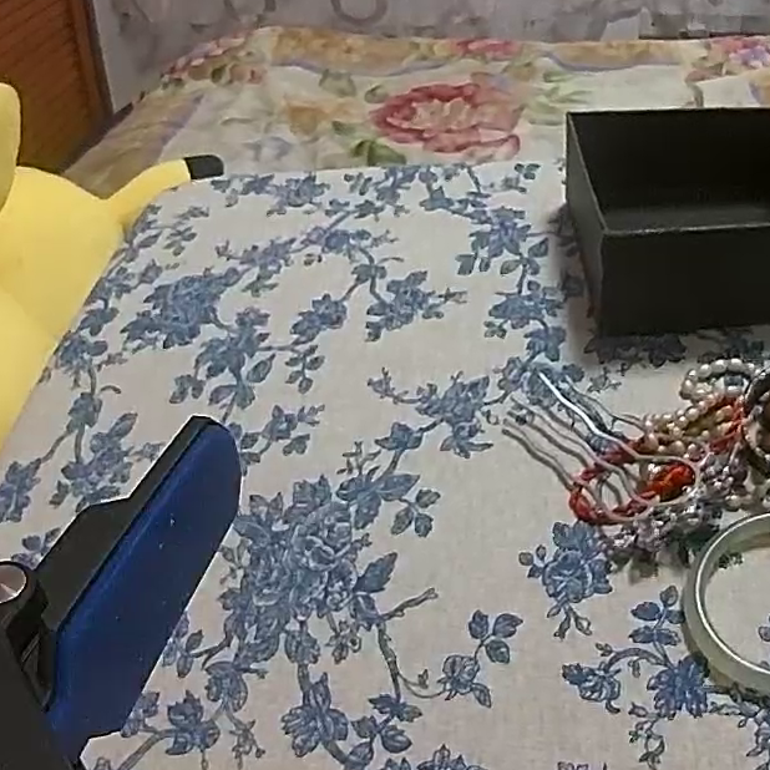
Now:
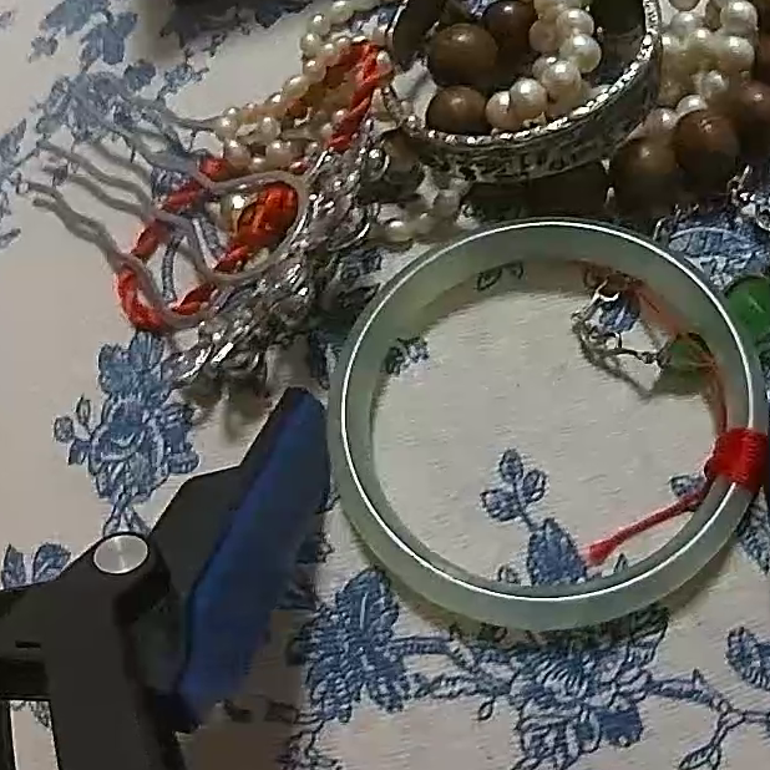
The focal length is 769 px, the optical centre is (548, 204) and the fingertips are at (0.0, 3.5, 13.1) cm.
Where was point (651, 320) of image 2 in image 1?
out of view
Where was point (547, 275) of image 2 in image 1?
out of view
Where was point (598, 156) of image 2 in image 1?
out of view
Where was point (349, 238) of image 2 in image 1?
[718, 499]
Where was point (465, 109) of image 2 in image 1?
out of view
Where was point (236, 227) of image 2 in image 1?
[651, 480]
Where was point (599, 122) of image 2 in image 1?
out of view
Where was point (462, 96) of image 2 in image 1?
out of view
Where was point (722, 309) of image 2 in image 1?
out of view
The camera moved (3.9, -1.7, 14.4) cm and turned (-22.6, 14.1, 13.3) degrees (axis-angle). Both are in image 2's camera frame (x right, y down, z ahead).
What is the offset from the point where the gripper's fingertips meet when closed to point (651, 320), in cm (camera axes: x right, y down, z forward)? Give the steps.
Match in image 1: out of view, so can't triangulate
Estimated depth ≈ 13.7 cm
Right of the camera = (x - centre x) · depth / focal length = (651 - 548) · 13.7 / 769 = 1.8 cm
Down from the camera = (y - centre y) · depth / focal length = (320 - 204) · 13.7 / 769 = 2.1 cm
Offset = (right, down, depth) - fingertips = (1.8, 2.1, 13.7) - (0.0, 3.5, 13.1) = (1.8, -1.4, 0.6) cm
Between the fingers? maybe
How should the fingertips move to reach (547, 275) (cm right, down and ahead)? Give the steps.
Match in image 1: out of view, so can't triangulate
Estimated depth ≈ 14.3 cm
Right of the camera = (x - centre x) · depth / focal length = (547 - 548) · 14.3 / 769 = 0.0 cm
Down from the camera = (y - centre y) · depth / focal length = (275 - 204) · 14.3 / 769 = 1.3 cm
Offset = (right, down, depth) - fingertips = (0.0, 1.3, 14.3) - (0.0, 3.5, 13.1) = (0.0, -2.2, 1.2) cm
Between the fingers? no
